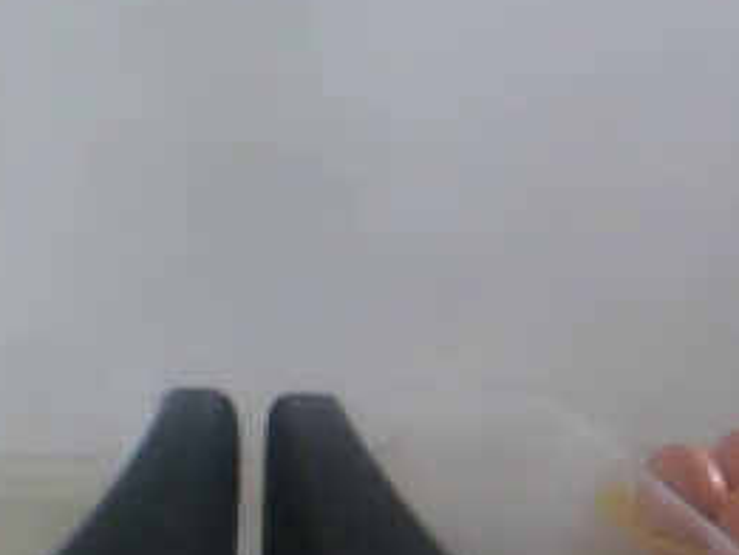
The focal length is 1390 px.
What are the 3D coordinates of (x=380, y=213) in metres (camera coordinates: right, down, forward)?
(0.006, -0.031, 0.683)

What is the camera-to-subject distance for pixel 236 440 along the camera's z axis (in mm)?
103

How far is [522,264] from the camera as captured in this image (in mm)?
718

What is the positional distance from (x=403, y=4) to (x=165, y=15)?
113mm

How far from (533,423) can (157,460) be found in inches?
25.54

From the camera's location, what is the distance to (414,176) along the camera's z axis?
0.682 meters

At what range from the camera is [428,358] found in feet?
2.369

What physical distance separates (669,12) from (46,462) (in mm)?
378

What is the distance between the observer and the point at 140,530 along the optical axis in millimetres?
90

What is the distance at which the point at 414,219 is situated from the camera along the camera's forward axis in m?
0.690

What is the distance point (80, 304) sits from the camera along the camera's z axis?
0.655 meters

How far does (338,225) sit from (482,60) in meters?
0.106

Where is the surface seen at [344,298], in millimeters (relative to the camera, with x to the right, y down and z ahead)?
(-13, 10, 695)

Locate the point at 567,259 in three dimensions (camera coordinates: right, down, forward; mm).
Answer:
(101, -10, 725)

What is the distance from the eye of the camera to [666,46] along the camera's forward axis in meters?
0.697

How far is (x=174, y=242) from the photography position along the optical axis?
657mm

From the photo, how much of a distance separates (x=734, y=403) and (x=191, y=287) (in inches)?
12.47
